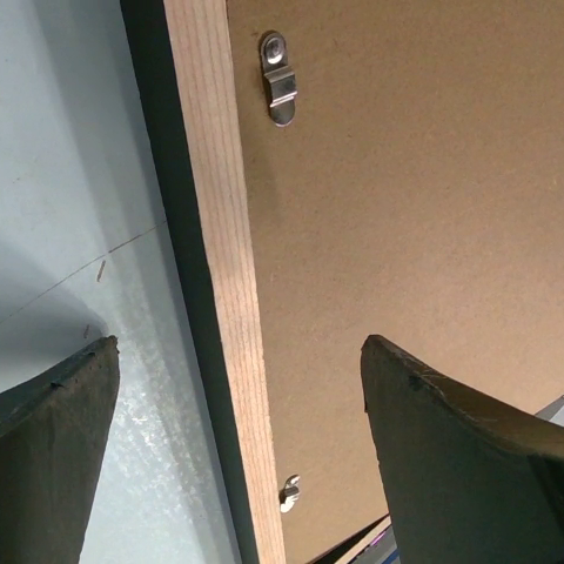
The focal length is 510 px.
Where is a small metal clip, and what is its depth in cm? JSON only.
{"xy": [277, 73], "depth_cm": 13.3}
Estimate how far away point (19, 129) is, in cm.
11.0
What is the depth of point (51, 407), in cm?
9.7
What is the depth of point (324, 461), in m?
0.257
